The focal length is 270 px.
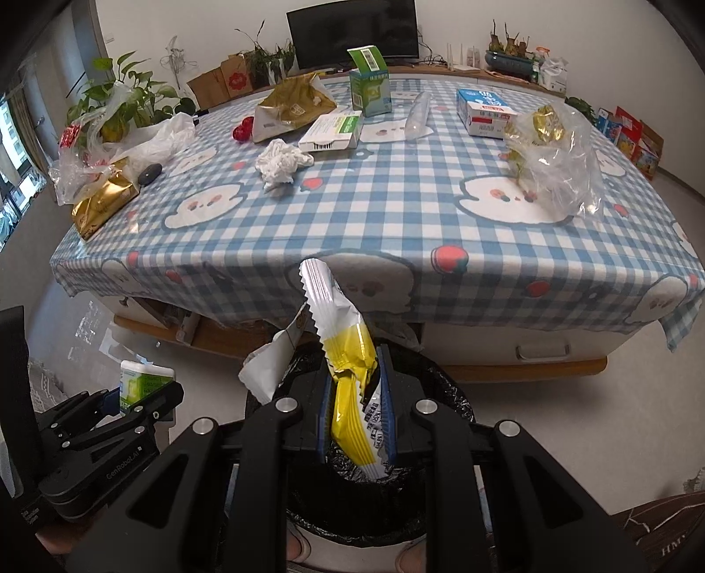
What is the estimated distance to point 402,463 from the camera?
0.06 m

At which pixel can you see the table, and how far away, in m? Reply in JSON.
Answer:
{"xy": [397, 212], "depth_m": 0.216}

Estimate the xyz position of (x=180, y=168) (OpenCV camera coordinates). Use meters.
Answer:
(-0.318, -0.212, 0.373)

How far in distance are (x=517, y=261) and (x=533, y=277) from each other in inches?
0.80

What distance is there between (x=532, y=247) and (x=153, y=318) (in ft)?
2.28

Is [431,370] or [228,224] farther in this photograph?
[431,370]

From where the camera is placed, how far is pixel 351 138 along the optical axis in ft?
0.90

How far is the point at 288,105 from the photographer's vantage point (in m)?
0.35

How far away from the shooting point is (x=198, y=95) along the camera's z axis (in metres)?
1.20

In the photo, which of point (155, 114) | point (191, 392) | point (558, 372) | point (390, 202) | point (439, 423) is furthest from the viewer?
point (155, 114)

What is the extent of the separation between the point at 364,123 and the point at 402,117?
59 millimetres

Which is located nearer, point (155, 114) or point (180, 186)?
point (180, 186)

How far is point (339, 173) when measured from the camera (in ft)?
0.87

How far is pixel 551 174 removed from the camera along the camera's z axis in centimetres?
17.1

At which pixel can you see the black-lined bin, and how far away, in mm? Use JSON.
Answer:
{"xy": [353, 520], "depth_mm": 263}

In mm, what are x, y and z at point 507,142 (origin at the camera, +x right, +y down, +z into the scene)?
(159, -155, 230)

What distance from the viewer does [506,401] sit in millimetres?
519

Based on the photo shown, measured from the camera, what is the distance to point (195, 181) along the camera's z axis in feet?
1.05

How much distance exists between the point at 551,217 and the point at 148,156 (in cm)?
64.8
